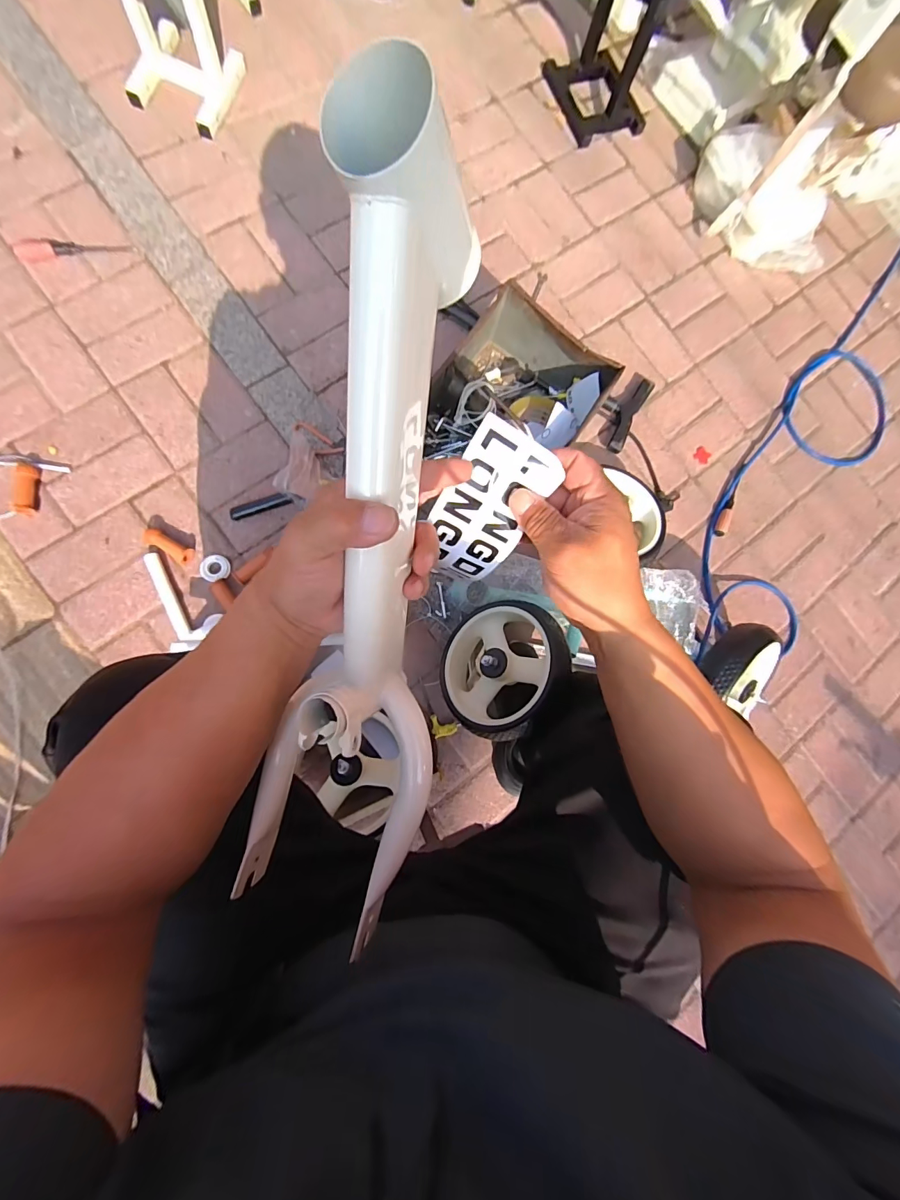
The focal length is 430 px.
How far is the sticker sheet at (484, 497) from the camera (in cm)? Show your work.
Opposite edges: (531, 436), (445, 572)
Real span ~ 12.2 cm
Span in the image = sqrt((531 - 445)**2 + (572 - 436)**2) = 161 px
Depth = focal length * real span / span in the image = 430 * 12.2 / 161 = 32.6 cm
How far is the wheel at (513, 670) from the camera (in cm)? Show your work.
Opposite edges: (545, 610), (457, 721)
Real span ~ 24.7 cm
Span in the image = sqrt((545 - 457)**2 + (721 - 610)**2) = 142 px
Depth = focal length * real span / span in the image = 430 * 24.7 / 142 = 74.8 cm
